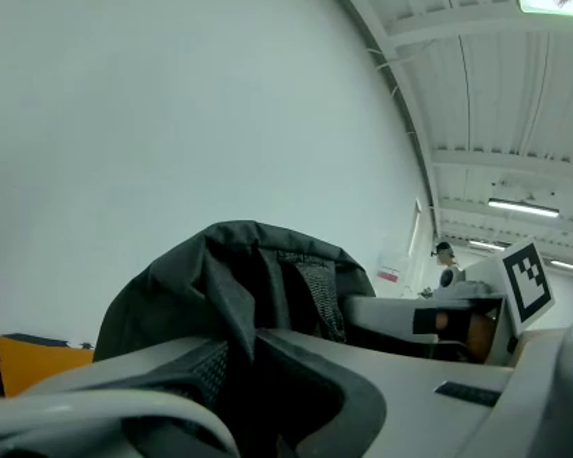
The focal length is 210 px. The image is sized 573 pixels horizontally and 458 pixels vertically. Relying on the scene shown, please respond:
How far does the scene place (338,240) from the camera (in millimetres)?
1235

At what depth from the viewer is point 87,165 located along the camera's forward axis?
33.4 cm

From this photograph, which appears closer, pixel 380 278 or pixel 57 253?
pixel 57 253

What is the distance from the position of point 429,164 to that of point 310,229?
8.698 ft

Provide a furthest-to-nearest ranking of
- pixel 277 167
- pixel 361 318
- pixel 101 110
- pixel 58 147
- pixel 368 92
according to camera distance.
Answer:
1. pixel 368 92
2. pixel 277 167
3. pixel 101 110
4. pixel 58 147
5. pixel 361 318

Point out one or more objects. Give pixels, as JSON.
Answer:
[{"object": "backpack", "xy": [240, 270]}]

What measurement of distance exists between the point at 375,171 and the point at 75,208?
5.671 ft

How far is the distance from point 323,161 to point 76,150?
0.972 metres

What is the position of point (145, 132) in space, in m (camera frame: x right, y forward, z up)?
(-0.353, 0.425, 0.255)

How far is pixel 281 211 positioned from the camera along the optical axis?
0.846 metres

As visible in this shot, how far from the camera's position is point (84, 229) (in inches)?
13.77

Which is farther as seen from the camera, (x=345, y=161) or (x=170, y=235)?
(x=345, y=161)

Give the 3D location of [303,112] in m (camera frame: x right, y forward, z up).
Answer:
(0.091, 0.865, 0.517)

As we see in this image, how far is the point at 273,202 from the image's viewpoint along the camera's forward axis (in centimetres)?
80.7

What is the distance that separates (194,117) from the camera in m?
0.521

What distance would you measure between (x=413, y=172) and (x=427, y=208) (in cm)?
190.6

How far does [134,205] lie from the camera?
437 mm

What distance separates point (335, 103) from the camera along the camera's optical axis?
40.99 inches
